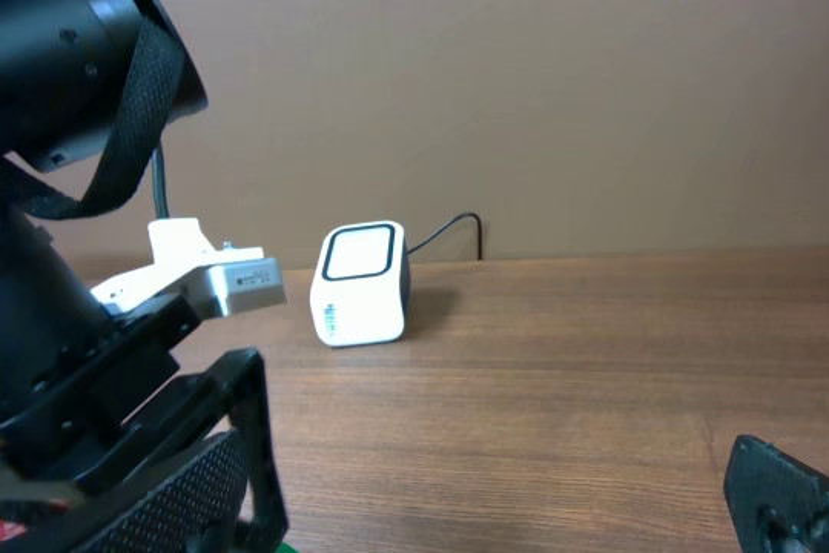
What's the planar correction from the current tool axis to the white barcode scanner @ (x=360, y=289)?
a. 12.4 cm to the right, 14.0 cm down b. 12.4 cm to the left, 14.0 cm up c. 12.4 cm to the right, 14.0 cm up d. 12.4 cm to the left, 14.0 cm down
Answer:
d
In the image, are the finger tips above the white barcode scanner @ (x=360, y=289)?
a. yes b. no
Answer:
b
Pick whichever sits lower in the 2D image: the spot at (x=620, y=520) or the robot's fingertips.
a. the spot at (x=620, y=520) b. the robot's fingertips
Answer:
a
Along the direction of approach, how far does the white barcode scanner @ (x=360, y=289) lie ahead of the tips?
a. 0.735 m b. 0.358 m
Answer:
b
